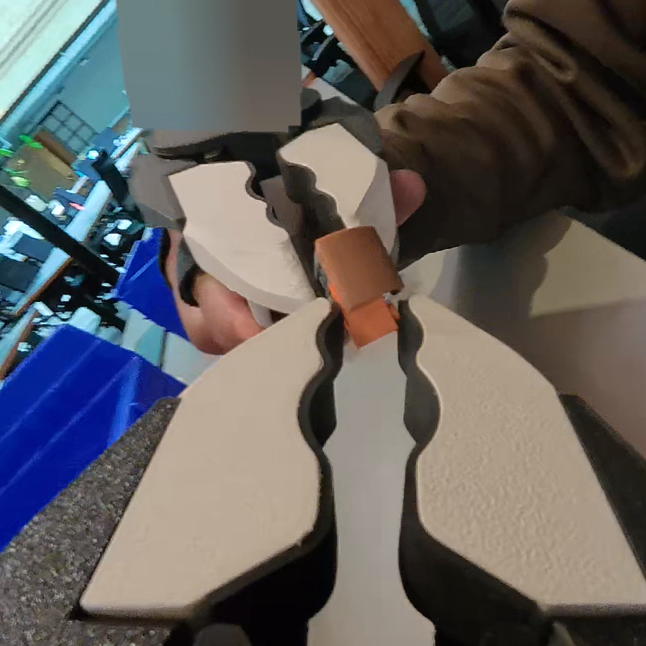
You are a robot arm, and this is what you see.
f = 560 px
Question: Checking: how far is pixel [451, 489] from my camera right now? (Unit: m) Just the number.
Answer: 0.075

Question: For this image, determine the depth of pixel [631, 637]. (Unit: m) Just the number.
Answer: 0.056

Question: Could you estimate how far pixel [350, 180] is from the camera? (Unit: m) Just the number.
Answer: 0.173

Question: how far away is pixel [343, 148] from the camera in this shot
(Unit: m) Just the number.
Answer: 0.195

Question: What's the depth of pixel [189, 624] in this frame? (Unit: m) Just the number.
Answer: 0.062

